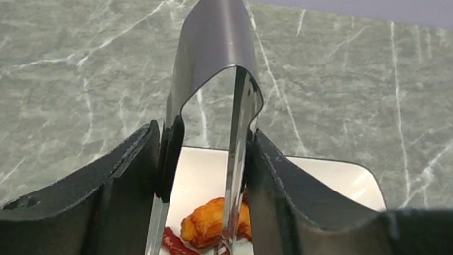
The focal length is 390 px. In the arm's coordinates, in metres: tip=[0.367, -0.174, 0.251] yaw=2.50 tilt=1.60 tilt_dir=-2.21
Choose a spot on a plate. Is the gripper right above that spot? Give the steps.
Plate: pixel (337, 180)
Going straight down, the gripper lands at: (201, 133)
Gap right in the picture ~ 0.175 m
Gap up in the picture ~ 0.106 m (as if seen from straight overhead; perspective puts the point's pixel below the landing spot)
Picture right, in the arm's axes = (cos(yaw), sin(yaw)) = (cos(2.50), sin(2.50)) = (-0.801, 0.598)
Picture up, in the arm's axes = (-sin(yaw), cos(yaw)) = (-0.598, -0.801)
Move = gap right * picture right + gap up * picture up = 0.175 * (-0.801, 0.598) + 0.106 * (-0.598, -0.801) = (-0.204, 0.020) m
Goal = tip + move = (0.367, -0.174) + (-0.204, 0.020) = (0.163, -0.154) m
Length of the move = sqrt((-0.204)**2 + 0.020**2) = 0.205 m
Lined up (within 0.02 m)? 0.205 >= 0.02, so no
